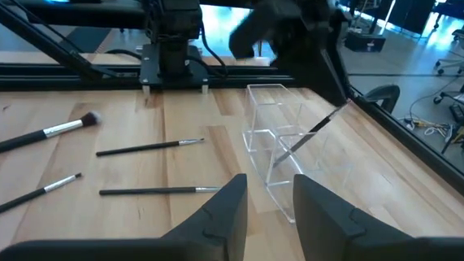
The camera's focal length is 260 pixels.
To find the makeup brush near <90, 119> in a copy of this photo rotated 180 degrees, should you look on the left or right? right
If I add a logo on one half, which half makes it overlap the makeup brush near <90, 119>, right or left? left
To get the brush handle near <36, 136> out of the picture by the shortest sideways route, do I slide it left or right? left
